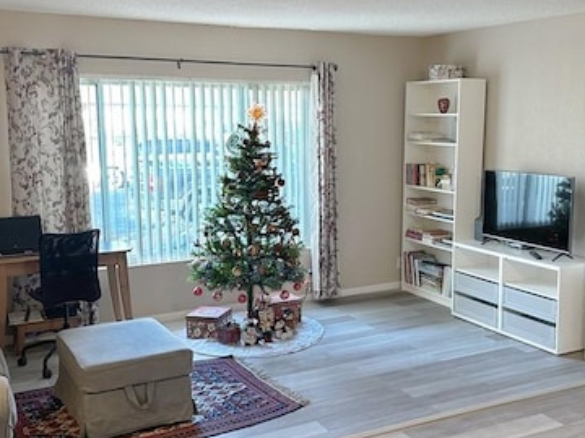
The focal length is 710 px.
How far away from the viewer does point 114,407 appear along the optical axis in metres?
3.72

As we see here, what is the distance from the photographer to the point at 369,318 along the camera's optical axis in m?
5.86

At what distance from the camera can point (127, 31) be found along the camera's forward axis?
5561mm

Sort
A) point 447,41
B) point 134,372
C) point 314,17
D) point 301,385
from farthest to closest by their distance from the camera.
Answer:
point 447,41 > point 314,17 > point 301,385 > point 134,372

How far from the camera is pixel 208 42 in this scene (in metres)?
5.84

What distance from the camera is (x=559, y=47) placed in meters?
5.15

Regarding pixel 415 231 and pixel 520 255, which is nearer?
pixel 520 255

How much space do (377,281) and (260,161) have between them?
6.80 ft

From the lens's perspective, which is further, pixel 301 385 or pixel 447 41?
pixel 447 41

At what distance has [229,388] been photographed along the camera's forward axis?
4363 mm

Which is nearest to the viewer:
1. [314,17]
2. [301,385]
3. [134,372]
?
[134,372]

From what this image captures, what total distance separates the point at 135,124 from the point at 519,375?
11.3 ft

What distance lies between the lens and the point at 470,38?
19.9 feet

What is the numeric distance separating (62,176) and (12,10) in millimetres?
1211

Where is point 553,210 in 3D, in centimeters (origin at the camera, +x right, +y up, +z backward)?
(190, 7, -504)

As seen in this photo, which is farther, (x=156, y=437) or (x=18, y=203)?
(x=18, y=203)

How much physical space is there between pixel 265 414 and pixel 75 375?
1029 mm

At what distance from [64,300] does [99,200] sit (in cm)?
111

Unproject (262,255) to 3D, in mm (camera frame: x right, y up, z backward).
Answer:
(-220, -274, -5344)

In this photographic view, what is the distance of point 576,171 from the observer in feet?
16.7

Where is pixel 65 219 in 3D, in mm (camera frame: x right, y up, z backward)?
(-1689, -7, -5457)

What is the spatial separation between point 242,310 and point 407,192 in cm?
197

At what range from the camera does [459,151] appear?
592 centimetres
